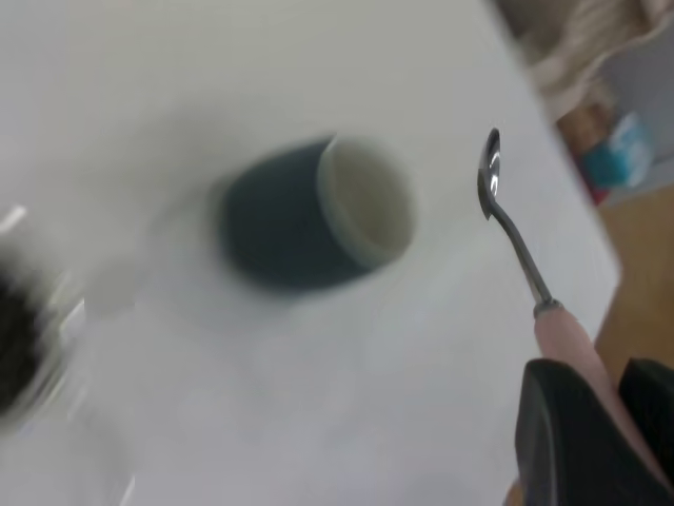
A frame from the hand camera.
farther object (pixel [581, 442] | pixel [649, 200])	Pixel [649, 200].
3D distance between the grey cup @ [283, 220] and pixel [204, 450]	13 cm.
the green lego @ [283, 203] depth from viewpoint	Green lego not visible.
